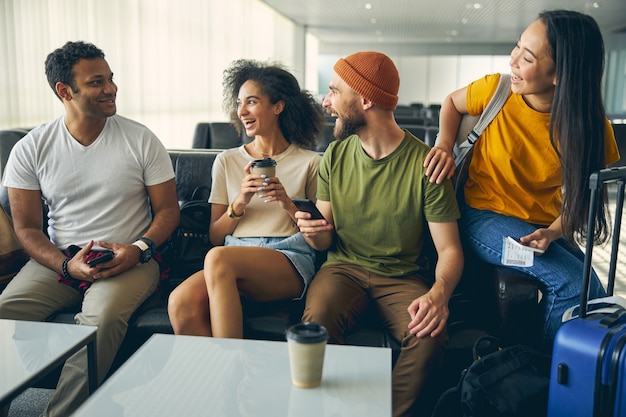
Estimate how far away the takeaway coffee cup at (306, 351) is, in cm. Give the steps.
Opposite edges: (306, 322), (306, 388)
Physical size ≈ 13.1 cm
Size in the image = 388 − 322 = 66 px
Focal length ≈ 590 px
Depth = focal length × physical size / size in the image = 590 × 13.1 / 66 = 117.1 cm
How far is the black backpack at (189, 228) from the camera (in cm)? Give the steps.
Opposite edges: (205, 185), (174, 282)
Physical size ≈ 39.1 cm
Size in the image = √((205 − 174)² + (282 − 185)²) = 102 px
Depth = focal length × physical size / size in the image = 590 × 39.1 / 102 = 226.2 cm
